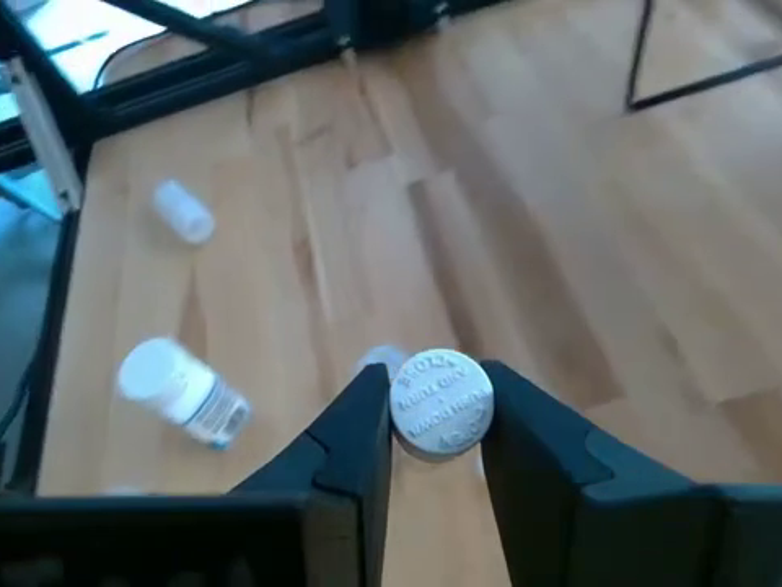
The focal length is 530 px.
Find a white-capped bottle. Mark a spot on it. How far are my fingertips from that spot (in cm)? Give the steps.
Where the fingertips would meet: pixel (438, 384), depth ≈ 10.9 cm
White-capped bottle: pixel (440, 400), depth ≈ 9.0 cm
Ahead = object depth − fingertip depth = 9.0 − 10.9 = -1.9 cm
Right of the fingertips ≈ -0.1 cm
Down from the fingertips ≈ -0.1 cm
Straight-line distance = √(ahead² + right² + down²) = √((-1.9)² + (-0.1)² + (-0.1)²) = 1.9 cm
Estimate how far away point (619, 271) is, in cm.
37.2
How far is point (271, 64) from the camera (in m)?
0.58
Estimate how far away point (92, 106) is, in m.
0.59
